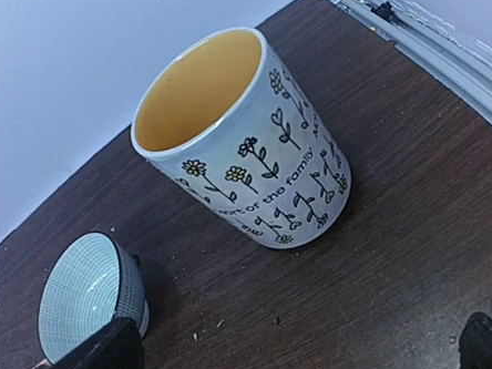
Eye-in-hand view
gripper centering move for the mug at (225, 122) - left by 0.031 m, then up by 0.031 m
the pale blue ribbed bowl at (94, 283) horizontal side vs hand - left
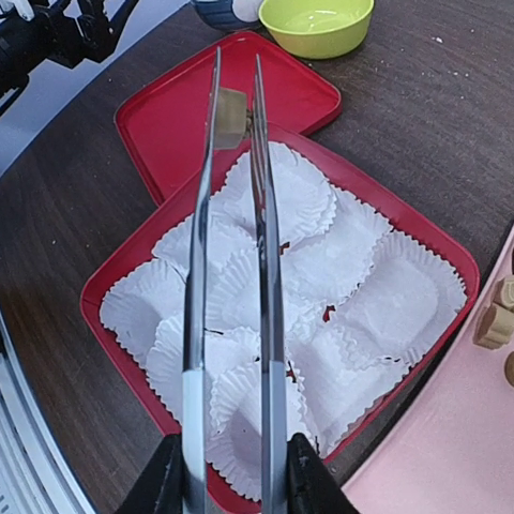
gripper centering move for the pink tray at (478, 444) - right by 0.148 m, then down by 0.084 m
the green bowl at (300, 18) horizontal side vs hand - right
